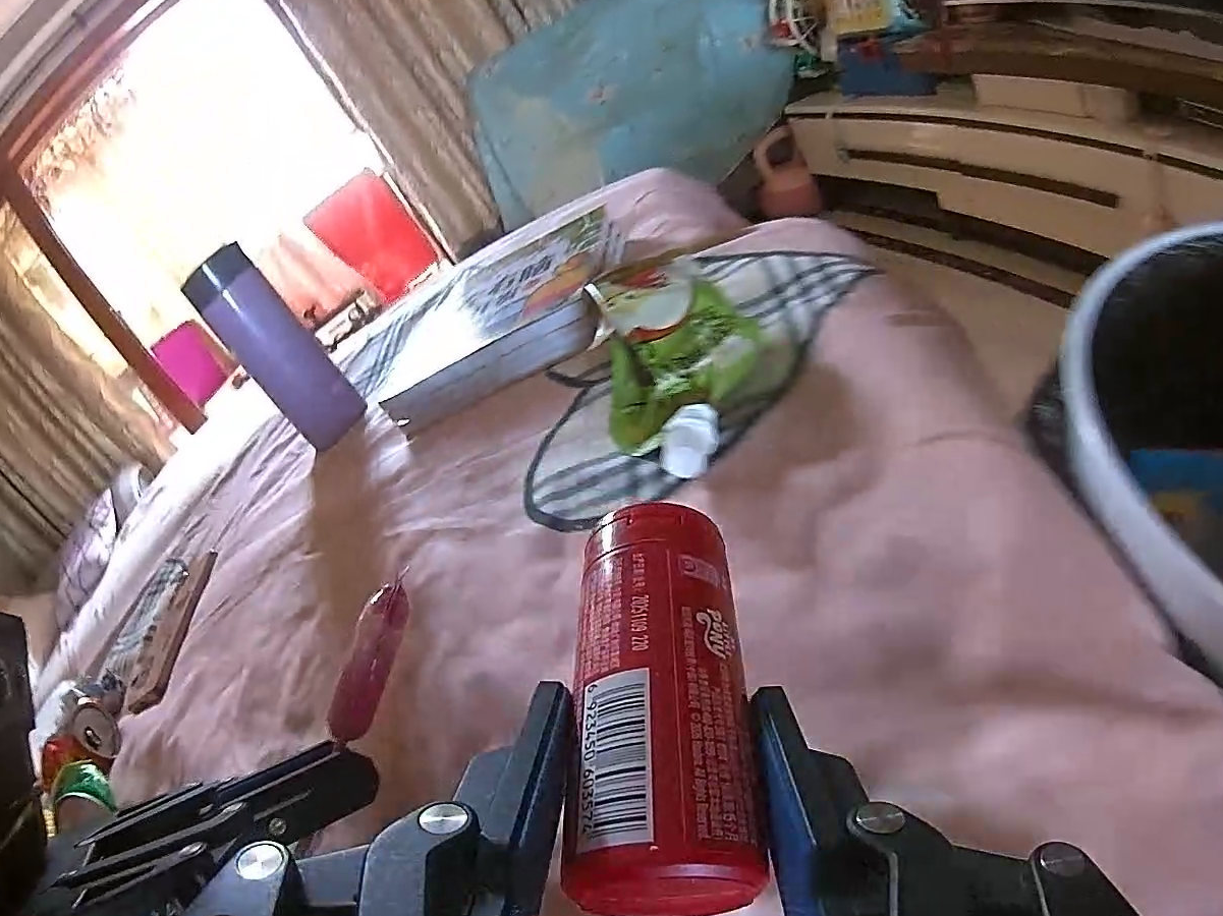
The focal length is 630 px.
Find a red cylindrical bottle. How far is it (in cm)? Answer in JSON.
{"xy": [661, 835], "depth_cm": 8.2}
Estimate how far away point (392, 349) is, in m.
0.552
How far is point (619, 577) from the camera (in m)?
0.124
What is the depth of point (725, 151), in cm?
135.5
